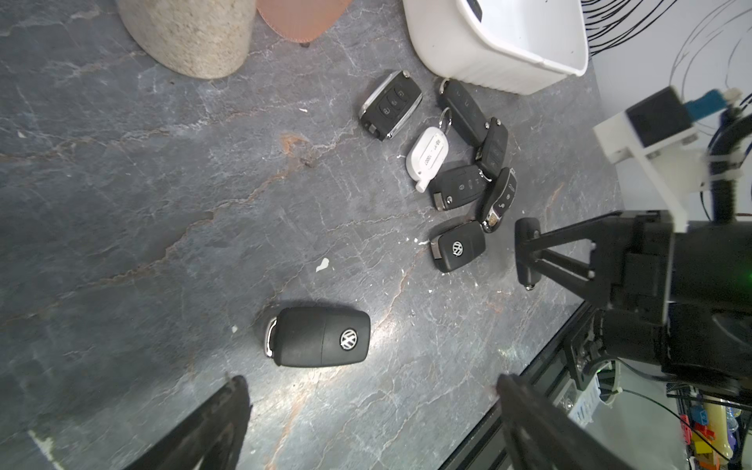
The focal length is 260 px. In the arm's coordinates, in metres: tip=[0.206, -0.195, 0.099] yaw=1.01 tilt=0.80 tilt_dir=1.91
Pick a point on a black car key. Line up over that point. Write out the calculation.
Black car key: pixel (314, 337)
Where the gripper would land: (304, 341)
Error right in the picture ≈ 0.006 m
Error up in the picture ≈ 0.001 m
Picture right, in the arm's axes = (cos(yaw), sin(yaw)) = (cos(1.01), sin(1.01)) = (0.532, 0.847)
Picture up, in the arm's axes = (-sin(yaw), cos(yaw)) = (-0.847, 0.532)
Move = error right × picture right + error up × picture up = 0.006 × (0.532, 0.847) + 0.001 × (-0.847, 0.532) = (0.002, 0.006) m
Target = tip + move = (0.206, -0.195) + (0.002, 0.006) = (0.208, -0.189) m
Length of the move = √(0.002² + 0.006²) = 0.006 m
Lined up before moving (within 0.02 m)? 0.006 < 0.02, so yes
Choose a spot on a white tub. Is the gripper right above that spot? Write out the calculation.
White tub: pixel (515, 51)
Where the gripper would land: (304, 341)
Error right in the picture ≈ 0.159 m
Error up in the picture ≈ 0.212 m
Picture right, in the arm's axes = (cos(yaw), sin(yaw)) = (cos(1.01), sin(1.01)) = (0.532, 0.847)
Picture up, in the arm's axes = (-sin(yaw), cos(yaw)) = (-0.847, 0.532)
Move = error right × picture right + error up × picture up = 0.159 × (0.532, 0.847) + 0.212 × (-0.847, 0.532) = (-0.095, 0.247) m
Target = tip + move = (0.206, -0.195) + (-0.095, 0.247) = (0.111, 0.052) m
Length of the move = √((-0.095)² + 0.247²) = 0.265 m
Lined up (within 0.02 m)? 0.265 ≥ 0.02, so no
